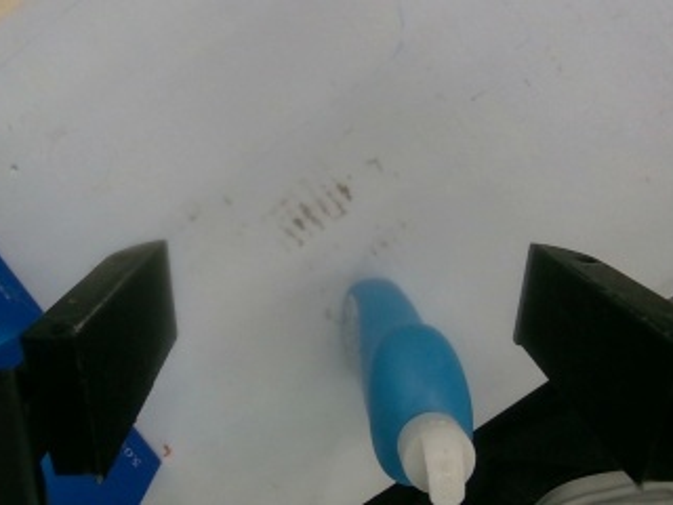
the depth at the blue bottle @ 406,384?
23 cm
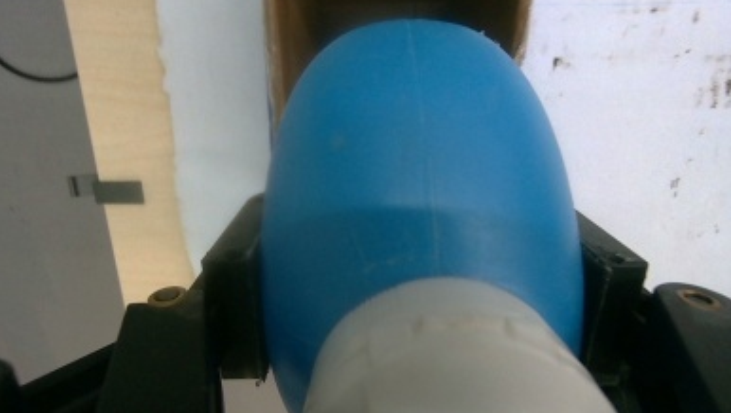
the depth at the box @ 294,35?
19 cm
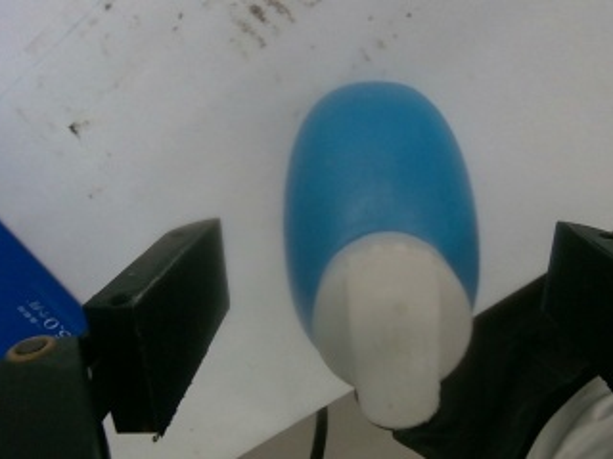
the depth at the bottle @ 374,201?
10 cm
